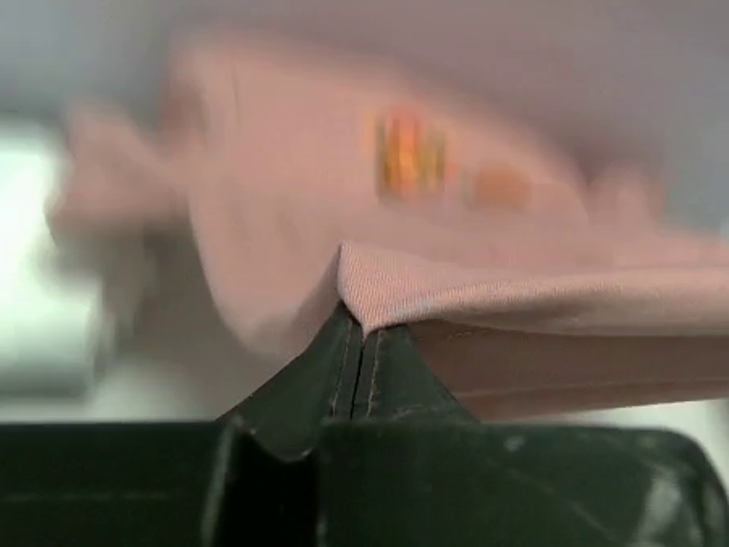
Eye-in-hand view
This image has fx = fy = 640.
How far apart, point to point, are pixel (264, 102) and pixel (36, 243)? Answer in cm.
20.9 centimeters
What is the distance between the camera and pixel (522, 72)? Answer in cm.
57.7 centimeters
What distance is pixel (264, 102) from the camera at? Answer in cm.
52.3 centimeters
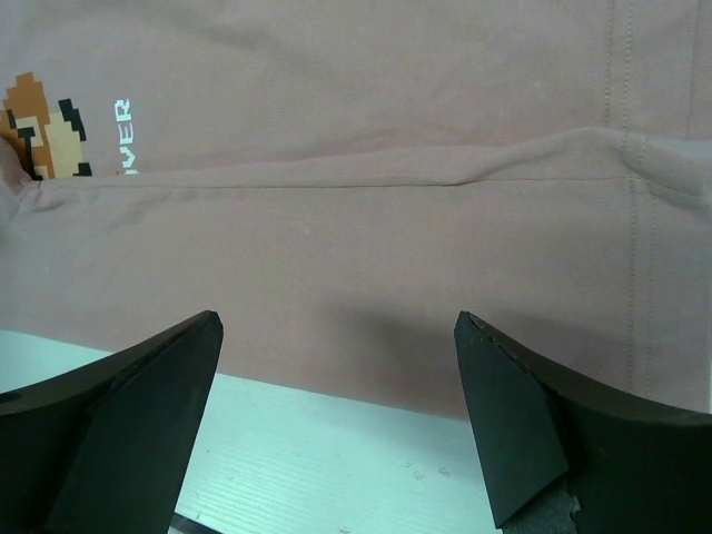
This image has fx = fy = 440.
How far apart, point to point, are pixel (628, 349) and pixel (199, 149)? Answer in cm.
23.6 centimeters
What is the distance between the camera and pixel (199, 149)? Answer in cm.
24.8 centimeters
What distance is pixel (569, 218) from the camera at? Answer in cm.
17.5 centimeters
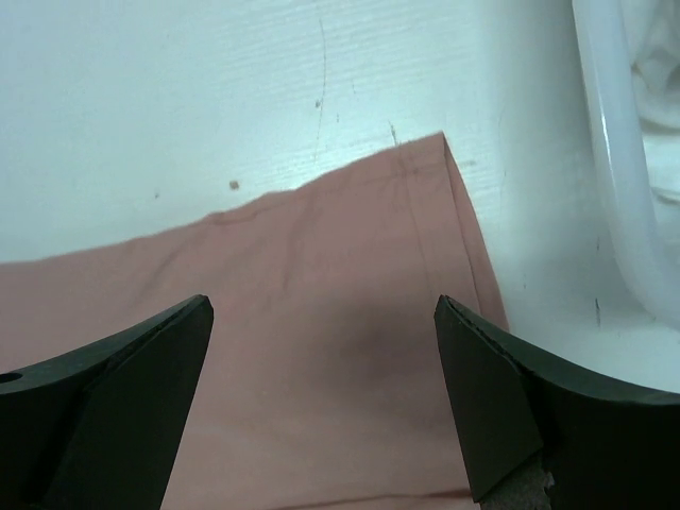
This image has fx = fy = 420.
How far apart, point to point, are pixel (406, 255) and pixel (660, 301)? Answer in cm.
13.3 centimeters
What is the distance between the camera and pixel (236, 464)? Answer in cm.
27.5 centimeters
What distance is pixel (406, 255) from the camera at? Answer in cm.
24.7 centimeters
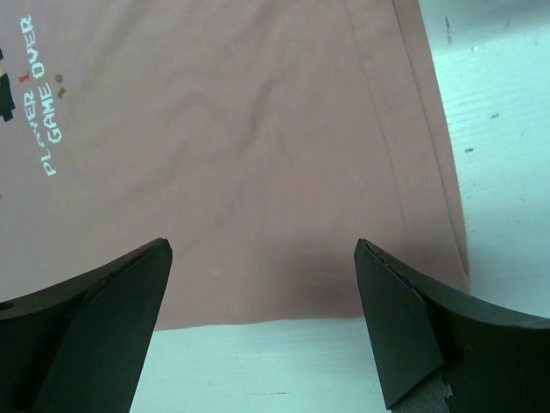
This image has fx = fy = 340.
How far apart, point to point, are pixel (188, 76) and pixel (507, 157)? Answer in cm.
21.3 centimeters
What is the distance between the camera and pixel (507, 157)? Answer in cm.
18.7 centimeters
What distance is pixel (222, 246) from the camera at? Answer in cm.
25.4 centimeters
